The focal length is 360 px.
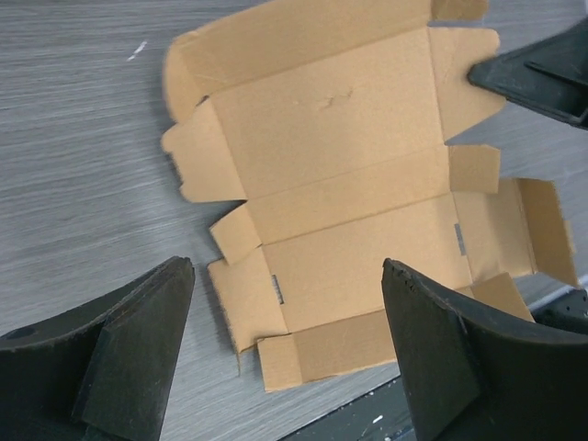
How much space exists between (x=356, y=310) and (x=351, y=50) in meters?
0.221

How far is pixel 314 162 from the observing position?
0.293m

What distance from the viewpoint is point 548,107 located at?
249mm

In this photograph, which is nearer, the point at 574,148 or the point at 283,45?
the point at 283,45

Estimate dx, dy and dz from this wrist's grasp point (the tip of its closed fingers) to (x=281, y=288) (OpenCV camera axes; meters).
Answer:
(-0.009, 0.043, 0.183)

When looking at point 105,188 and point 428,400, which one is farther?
point 105,188

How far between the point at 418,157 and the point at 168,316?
9.41 inches

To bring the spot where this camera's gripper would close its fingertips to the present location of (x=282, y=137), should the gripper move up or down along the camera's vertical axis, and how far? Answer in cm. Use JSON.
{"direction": "up", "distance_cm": 8.6}

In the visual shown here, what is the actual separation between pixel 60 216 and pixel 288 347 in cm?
22.0

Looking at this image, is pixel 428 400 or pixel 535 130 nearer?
pixel 428 400

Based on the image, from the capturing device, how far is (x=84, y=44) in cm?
28.7

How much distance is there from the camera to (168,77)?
252 millimetres

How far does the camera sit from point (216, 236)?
0.304m

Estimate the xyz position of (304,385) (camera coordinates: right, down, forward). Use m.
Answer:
(0.009, 0.160, 0.353)

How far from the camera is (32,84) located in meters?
0.272

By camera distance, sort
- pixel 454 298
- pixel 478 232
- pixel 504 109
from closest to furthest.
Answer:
pixel 454 298, pixel 478 232, pixel 504 109

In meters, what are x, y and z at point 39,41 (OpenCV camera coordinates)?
(-0.196, -0.139, 0.275)

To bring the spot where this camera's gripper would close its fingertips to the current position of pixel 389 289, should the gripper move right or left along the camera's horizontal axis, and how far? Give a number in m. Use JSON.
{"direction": "right", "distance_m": 0.040}

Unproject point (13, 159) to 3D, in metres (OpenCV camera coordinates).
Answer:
(-0.210, -0.047, 0.266)

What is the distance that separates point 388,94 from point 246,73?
4.23 inches

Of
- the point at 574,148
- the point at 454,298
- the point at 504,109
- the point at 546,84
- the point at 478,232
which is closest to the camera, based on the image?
the point at 454,298

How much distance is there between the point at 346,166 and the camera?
295 mm

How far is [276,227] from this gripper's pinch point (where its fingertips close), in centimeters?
17.0

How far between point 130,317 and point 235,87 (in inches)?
8.74

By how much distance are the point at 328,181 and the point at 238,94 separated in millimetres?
99

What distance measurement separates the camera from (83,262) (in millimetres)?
282

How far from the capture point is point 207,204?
1.054 feet
